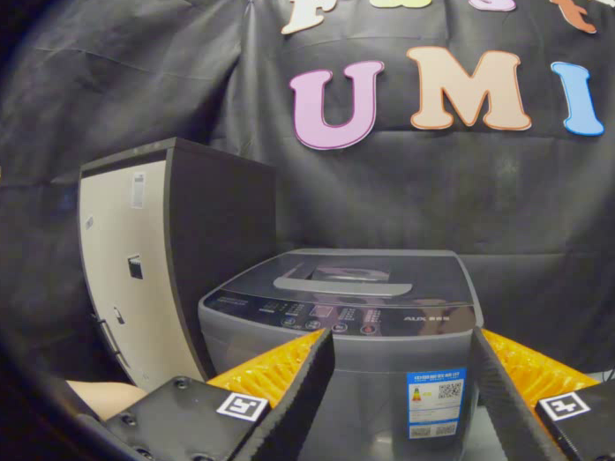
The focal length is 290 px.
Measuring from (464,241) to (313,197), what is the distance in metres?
0.42

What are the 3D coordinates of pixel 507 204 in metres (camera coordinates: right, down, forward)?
(0.485, -0.072, 0.583)

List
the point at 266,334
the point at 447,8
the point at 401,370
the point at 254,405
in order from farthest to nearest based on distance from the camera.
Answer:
the point at 447,8, the point at 266,334, the point at 401,370, the point at 254,405

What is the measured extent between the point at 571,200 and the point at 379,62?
2.327 ft

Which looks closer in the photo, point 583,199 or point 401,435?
point 401,435

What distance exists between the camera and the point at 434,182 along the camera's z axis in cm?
65.4

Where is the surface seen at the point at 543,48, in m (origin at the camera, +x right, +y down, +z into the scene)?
(0.649, -0.667, 0.489)

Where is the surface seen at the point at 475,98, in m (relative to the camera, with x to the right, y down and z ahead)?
(0.410, -0.409, 0.590)

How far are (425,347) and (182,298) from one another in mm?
314

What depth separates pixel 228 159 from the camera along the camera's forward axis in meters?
0.46

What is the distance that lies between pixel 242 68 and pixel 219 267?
32.20 inches

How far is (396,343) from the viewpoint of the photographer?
24.9 centimetres

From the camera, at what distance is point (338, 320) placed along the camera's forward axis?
1.012ft

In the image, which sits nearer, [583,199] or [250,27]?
[583,199]

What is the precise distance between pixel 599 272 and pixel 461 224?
45.9 cm

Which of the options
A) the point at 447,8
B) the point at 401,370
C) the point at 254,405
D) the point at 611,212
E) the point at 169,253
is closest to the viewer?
the point at 254,405

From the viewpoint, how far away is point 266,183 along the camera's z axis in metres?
0.59

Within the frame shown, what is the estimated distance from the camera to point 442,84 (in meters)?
0.62

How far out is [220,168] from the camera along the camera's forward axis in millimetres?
441

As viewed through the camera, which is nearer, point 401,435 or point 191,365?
point 401,435

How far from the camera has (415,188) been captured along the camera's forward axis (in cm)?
67.5

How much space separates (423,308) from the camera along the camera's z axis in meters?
0.31

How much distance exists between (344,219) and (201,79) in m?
0.74
